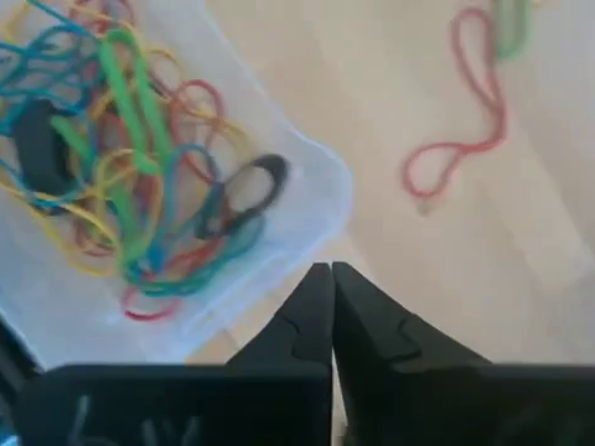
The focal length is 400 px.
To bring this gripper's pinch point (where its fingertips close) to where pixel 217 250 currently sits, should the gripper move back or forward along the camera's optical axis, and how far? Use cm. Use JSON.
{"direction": "forward", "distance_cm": 10.8}

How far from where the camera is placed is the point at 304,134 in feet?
0.795

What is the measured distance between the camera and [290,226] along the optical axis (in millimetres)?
241

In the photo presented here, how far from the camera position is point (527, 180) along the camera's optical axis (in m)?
0.275

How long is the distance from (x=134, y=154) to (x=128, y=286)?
77 mm

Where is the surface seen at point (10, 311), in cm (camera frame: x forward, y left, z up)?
(20.9, 15.5, -4.8)

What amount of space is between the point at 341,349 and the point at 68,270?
18.7cm

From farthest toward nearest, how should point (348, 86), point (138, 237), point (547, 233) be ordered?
1. point (547, 233)
2. point (348, 86)
3. point (138, 237)

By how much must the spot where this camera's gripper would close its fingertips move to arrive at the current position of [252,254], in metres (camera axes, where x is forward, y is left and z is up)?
(0.127, 0.033, 0.000)

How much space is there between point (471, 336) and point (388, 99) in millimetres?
162

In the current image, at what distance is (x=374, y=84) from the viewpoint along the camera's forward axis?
252mm

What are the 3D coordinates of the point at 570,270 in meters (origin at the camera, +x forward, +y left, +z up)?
(0.283, -0.188, -0.033)

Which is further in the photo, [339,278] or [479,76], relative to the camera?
[479,76]

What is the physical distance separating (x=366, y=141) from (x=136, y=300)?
6.49 inches

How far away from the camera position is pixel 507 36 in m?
0.271

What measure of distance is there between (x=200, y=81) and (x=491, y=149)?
191 millimetres

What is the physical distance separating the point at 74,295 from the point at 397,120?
21.6 cm

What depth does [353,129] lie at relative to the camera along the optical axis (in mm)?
249

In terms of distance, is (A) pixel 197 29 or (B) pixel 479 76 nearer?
(A) pixel 197 29

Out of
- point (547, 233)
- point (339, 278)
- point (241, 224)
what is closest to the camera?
point (339, 278)

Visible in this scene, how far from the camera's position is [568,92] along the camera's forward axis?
281 mm

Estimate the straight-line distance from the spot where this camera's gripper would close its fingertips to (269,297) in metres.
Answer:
0.134

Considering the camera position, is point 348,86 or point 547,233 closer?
point 348,86

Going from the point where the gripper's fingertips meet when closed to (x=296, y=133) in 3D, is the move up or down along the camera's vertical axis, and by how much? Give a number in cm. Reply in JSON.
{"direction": "up", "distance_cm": 7.2}

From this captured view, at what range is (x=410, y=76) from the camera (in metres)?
0.257

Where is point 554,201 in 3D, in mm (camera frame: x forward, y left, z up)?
(280, -175, 15)

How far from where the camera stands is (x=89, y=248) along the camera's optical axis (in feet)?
0.657
